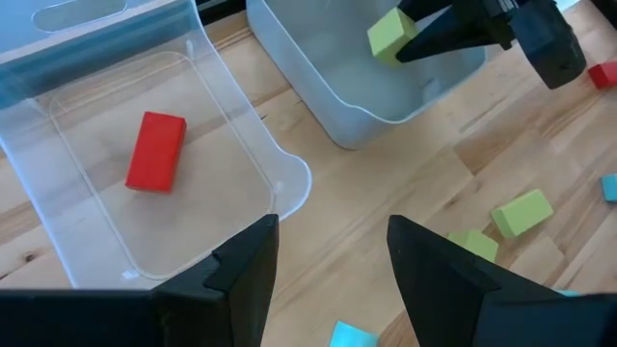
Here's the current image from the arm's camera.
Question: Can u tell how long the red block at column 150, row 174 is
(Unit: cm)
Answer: 6.1 cm

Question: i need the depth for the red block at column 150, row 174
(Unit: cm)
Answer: 23.6 cm

